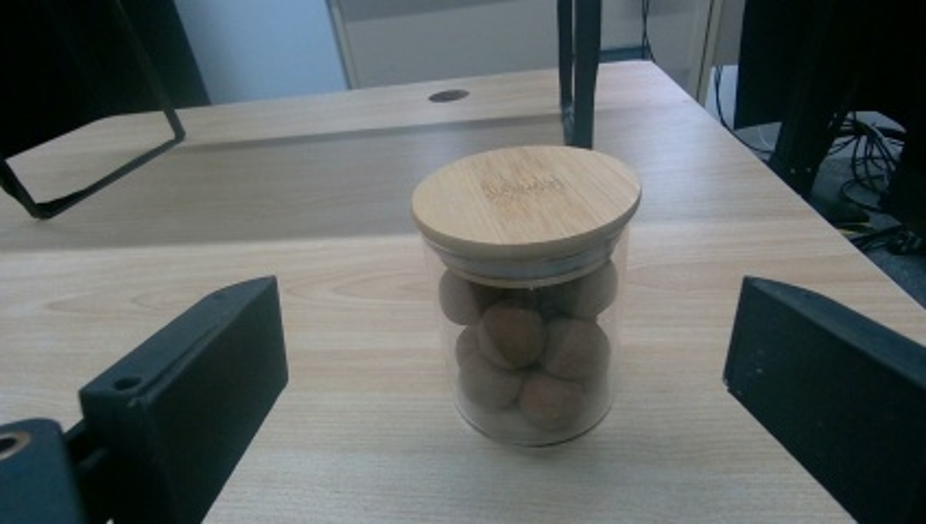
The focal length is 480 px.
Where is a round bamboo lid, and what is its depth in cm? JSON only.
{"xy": [531, 206], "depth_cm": 14.9}
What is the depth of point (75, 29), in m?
1.328
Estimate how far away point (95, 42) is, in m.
1.428
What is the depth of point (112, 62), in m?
1.490
